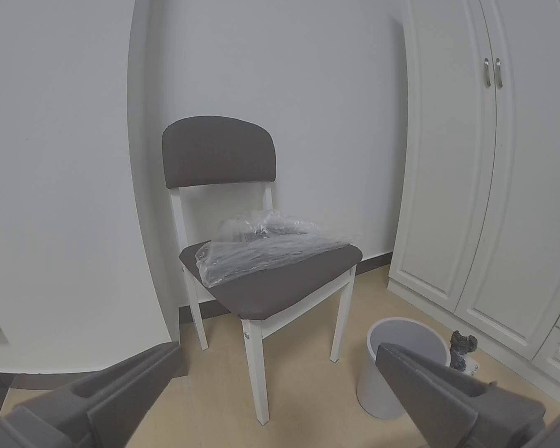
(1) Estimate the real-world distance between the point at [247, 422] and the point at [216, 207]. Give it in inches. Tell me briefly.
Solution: Approximately 28.7 inches.
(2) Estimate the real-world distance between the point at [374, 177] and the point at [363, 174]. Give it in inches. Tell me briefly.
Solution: Approximately 3.7 inches.
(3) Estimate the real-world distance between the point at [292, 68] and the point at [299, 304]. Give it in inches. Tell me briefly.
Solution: Approximately 35.0 inches.
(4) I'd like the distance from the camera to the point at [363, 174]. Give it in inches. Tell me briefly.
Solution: Its depth is about 42.8 inches.
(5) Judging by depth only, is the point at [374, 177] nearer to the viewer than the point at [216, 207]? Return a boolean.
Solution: false
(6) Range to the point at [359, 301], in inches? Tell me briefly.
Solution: I'd estimate 39.8 inches.
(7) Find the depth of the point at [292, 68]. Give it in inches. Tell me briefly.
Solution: The camera is 30.9 inches from the point at [292, 68].
